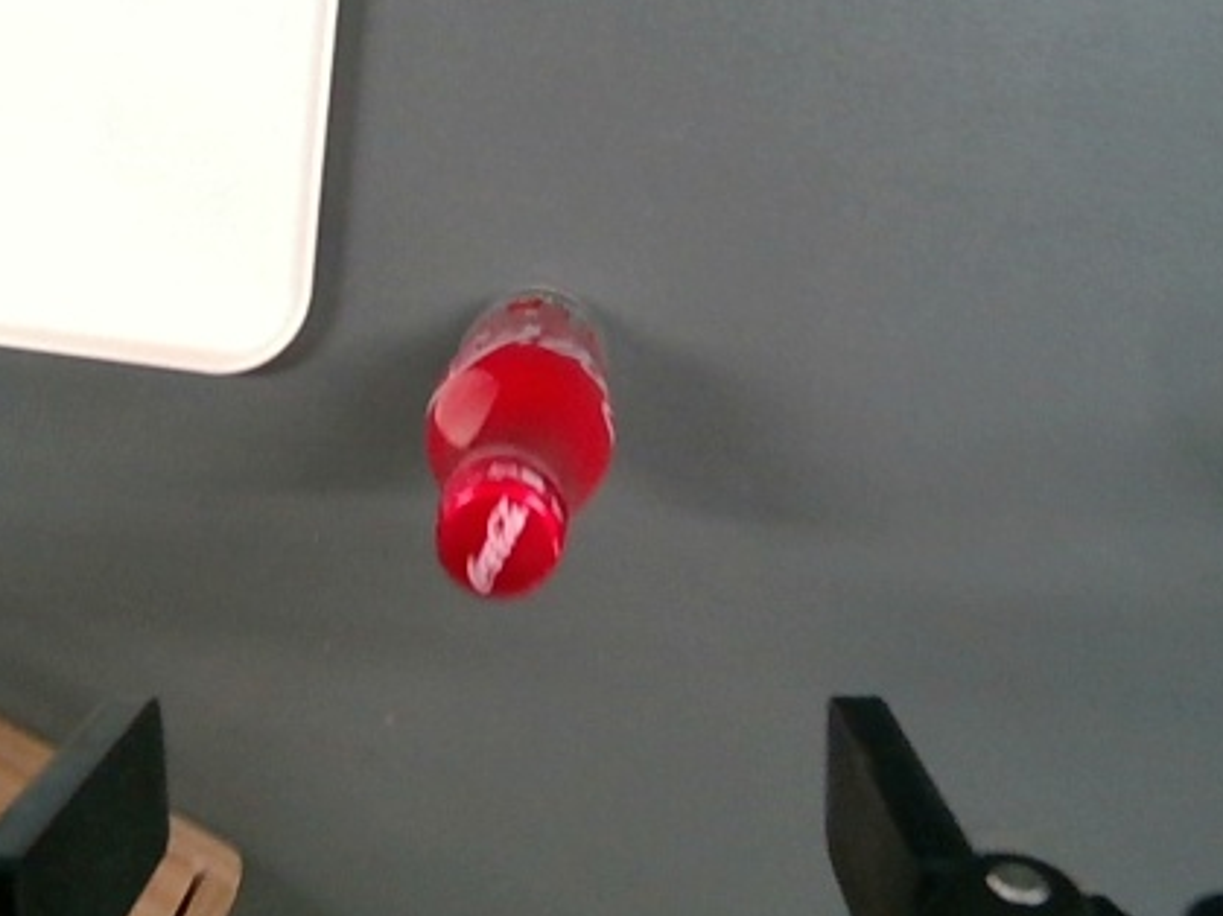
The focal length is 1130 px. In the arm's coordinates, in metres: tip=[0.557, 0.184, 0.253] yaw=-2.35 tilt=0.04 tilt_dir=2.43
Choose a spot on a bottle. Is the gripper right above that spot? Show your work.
Bottle: at (518, 427)
Going straight down, the gripper lands at: (508, 520)
Error right in the image ≈ 0.001 m
Error up in the image ≈ 0.011 m
Image right, in the arm's axes = (cos(yaw), sin(yaw)) = (cos(-2.35), sin(-2.35)) = (-0.703, -0.711)
Image up, in the arm's axes = (-sin(yaw), cos(yaw)) = (0.711, -0.703)
Move = error right * image right + error up * image up = 0.001 * (-0.703, -0.711) + 0.011 * (0.711, -0.703) = (0.007, -0.008) m
New position = tip + move = (0.557, 0.184) + (0.007, -0.008) = (0.564, 0.176) m
Length of the move = sqrt(0.007^2 + (-0.008)^2) = 0.011 m
Lined up (within 0.02 m)? 0.011 < 0.02, so yes
